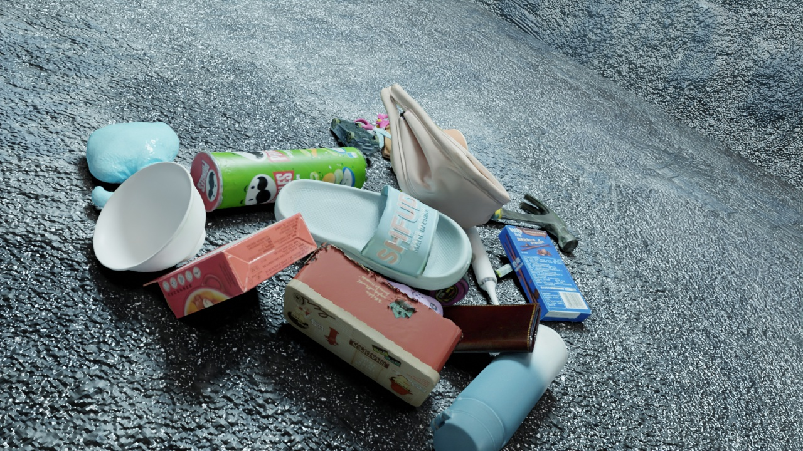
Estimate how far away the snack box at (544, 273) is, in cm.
84.6
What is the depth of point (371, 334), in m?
0.533
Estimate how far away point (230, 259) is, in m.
0.543
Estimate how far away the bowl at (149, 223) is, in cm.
57.5
